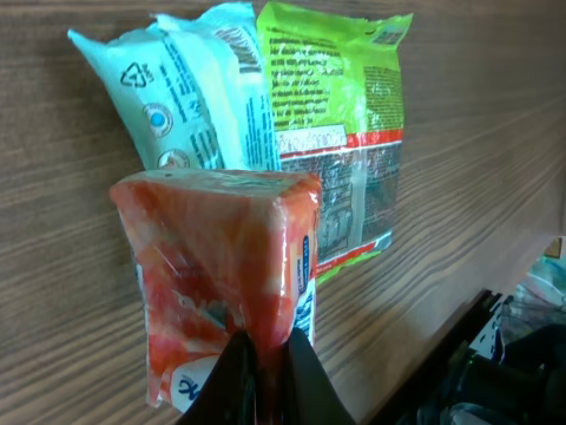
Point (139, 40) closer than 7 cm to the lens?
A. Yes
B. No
B.
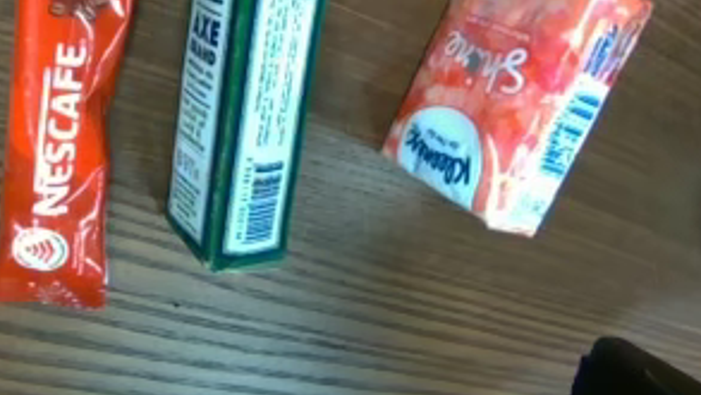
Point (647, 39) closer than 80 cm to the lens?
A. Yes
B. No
A.
